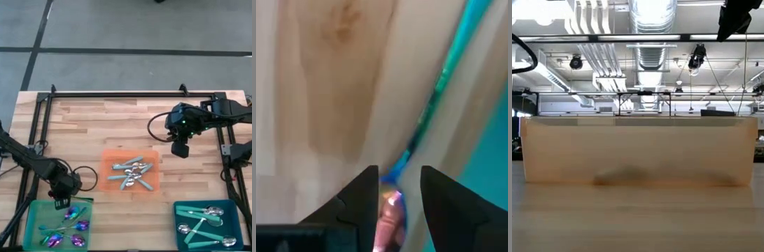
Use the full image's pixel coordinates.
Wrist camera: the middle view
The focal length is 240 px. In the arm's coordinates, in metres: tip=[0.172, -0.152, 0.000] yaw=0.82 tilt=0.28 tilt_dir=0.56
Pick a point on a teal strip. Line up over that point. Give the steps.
Teal strip: pixel (391, 201)
Where the gripper would land: (393, 164)
Error right in the picture ~ -0.001 m
Error up in the picture ~ -0.024 m
Picture right, in the arm's axes = (cos(yaw), sin(yaw)) = (cos(0.82), sin(0.82)) = (0.682, 0.731)
Picture up, in the arm's axes = (-sin(yaw), cos(yaw)) = (-0.731, 0.682)
Move = error right * picture right + error up * picture up = -0.001 * (0.682, 0.731) + (-0.024) * (-0.731, 0.682) = (0.017, -0.017) m
Goal = tip + move = (0.172, -0.152) + (0.017, -0.017) = (0.189, -0.169) m
Distance to move = sqrt(0.017**2 + (-0.017)**2) = 0.024 m
Lined up to begin with (within 0.02 m)? 0.024 >= 0.02, so no
